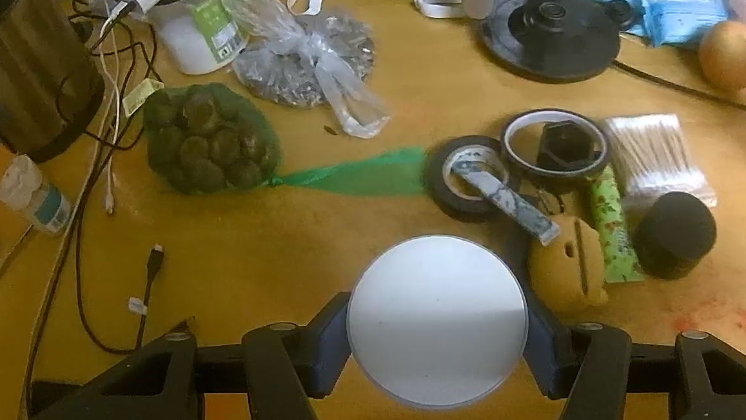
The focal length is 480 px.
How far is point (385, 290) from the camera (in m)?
0.124
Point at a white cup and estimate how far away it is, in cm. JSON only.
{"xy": [438, 306], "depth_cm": 12.3}
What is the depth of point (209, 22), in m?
0.384
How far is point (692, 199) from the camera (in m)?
0.285
